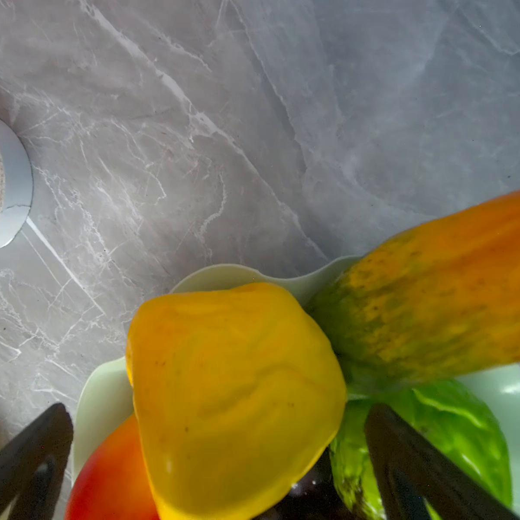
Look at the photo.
Input: On the image's horizontal axis, does the yellow round fruit at (234, 387) fall left or right of the oblong fruit at (491, 278)?
Output: Left.
Input: To be placed on the yellow round fruit at (234, 387), does the oblong fruit at (491, 278) have to go down or up in the frame?
Output: Down.
